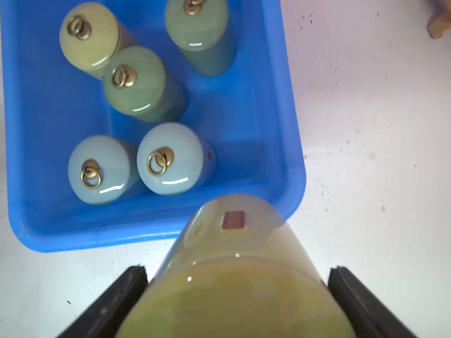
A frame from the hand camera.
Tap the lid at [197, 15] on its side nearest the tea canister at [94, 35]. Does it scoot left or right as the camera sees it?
right
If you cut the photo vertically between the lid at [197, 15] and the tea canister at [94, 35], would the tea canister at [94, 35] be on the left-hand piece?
yes
